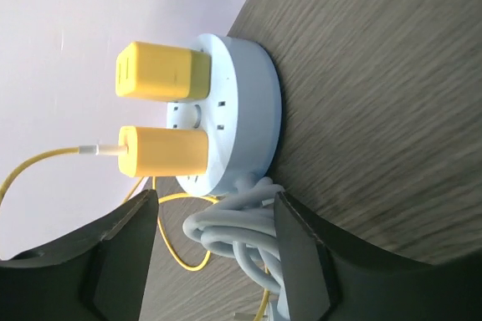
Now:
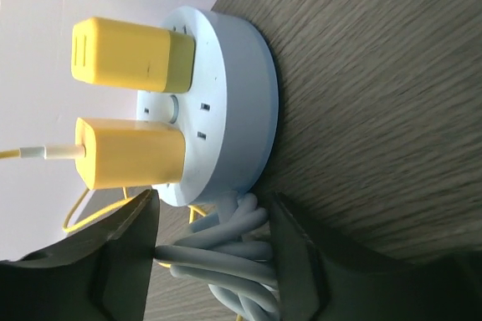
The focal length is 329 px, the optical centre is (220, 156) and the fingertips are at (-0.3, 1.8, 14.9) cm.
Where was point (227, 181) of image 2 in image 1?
[242, 166]
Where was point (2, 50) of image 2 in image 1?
[62, 80]
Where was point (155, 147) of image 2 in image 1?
[184, 143]
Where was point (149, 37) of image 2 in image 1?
[175, 54]
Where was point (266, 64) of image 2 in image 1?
[269, 73]
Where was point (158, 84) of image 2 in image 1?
[183, 91]
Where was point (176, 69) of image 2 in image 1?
[196, 80]
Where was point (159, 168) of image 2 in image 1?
[188, 160]
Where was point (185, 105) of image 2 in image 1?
[206, 109]
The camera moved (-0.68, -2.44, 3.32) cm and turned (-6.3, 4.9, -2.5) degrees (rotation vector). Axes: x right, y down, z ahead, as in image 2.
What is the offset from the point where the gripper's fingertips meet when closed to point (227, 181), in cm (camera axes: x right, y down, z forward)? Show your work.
Match in image 1: (242, 166)
Lens distortion: small
Corrected for the turn = (242, 166) rotated by (6.3, -4.9, 2.5) degrees = (214, 130)
Shift in y = 130 - 181 = -51 px
Pixels from centre = 130 - 156 = -26 px
Depth = (focal length * move down - pixels from centre * move ahead) / shift = (329 * (-2.44) - (-26) * 3.32) / (-51) = (-802.76 - (-86.32)) / (-51) = -716.44 / (-51) = 14.0 cm
Right of the camera = (x - centre x) * depth / focal length = (227 - 220) * 14.0 / 329 = 0.3 cm
Down from the camera = (y - centre y) * depth / focal length = (181 - 156) * 14.0 / 329 = 1.1 cm
Offset = (right, down, depth) - fingertips = (0.3, 1.1, 14.0) - (-0.3, 1.8, 14.9) = (0.6, -0.7, -0.9) cm
Between the fingers? maybe
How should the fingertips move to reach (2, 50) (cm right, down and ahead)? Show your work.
Match in image 1: (62, 80)
Lens distortion: small
Corrected for the turn = (62, 80) rotated by (6.3, -4.9, 2.5) degrees = (24, 28)
Shift in x = 24 - 2 = 22 px
Pixels from centre = 24 - 220 = -196 px
Depth = (focal length * move right - pixels from centre * move ahead) / shift = (329 * (-0.68) - (-196) * 3.32) / 22 = (-223.72 - (-650.72)) / 22 = 427 / 22 = 19.4 cm
Right of the camera ~ -13.1 cm
Down from the camera ~ -6.4 cm
Offset = (right, down, depth) - fingertips = (-13.1, -6.4, 19.4) - (-0.3, 1.8, 14.9) = (-12.8, -8.2, 4.5) cm
Between the fingers? no
